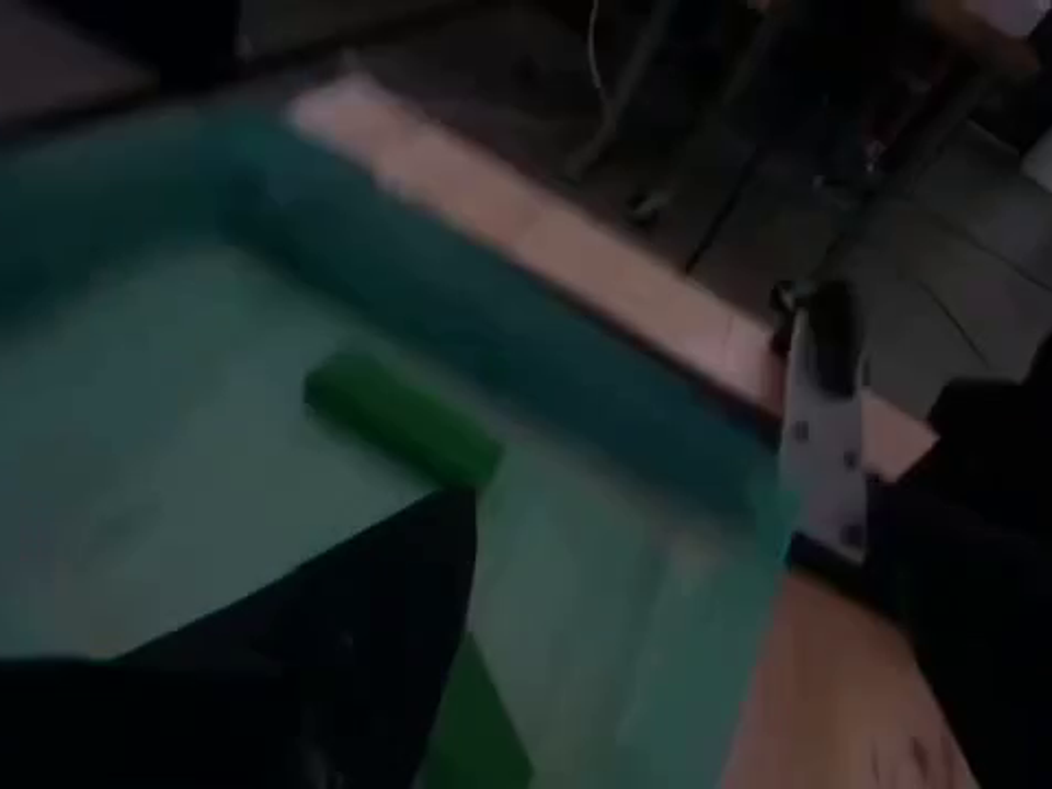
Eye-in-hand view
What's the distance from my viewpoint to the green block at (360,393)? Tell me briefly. Its depth is about 262 millimetres.
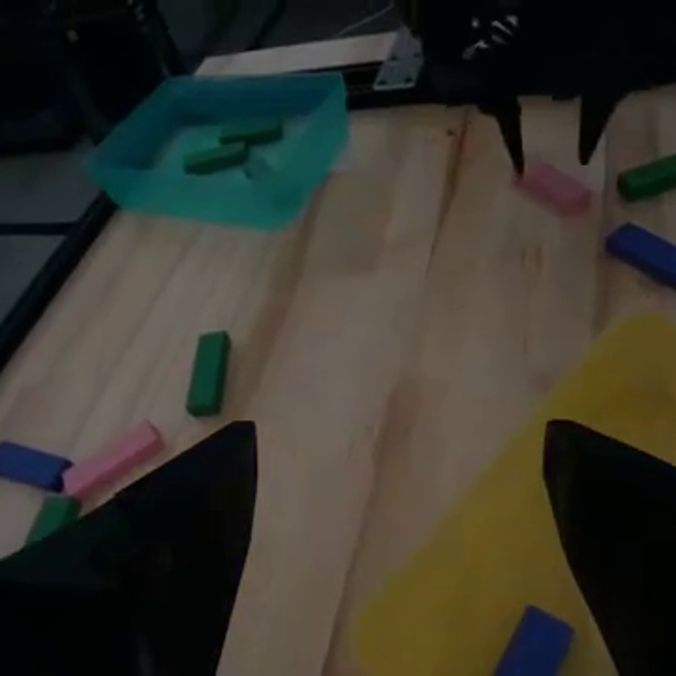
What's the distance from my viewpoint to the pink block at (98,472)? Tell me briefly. Its depth is about 458 millimetres.
